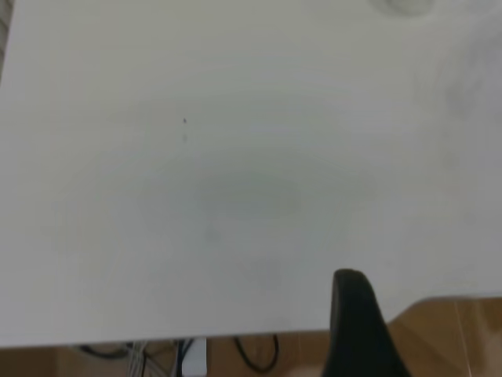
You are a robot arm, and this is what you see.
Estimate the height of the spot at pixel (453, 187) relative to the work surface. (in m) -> 0.000
